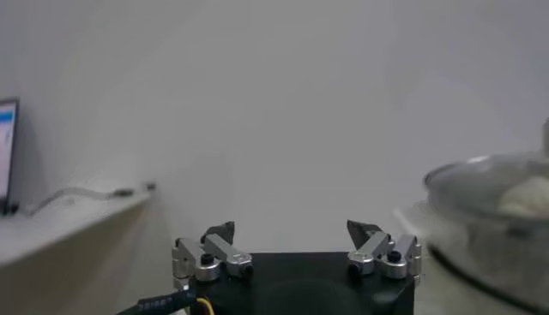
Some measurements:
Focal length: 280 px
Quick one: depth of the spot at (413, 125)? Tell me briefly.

About 57.8 cm.

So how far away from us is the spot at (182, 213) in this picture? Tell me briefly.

Roughly 63.7 cm.

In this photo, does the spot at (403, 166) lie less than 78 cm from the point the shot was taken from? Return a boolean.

true

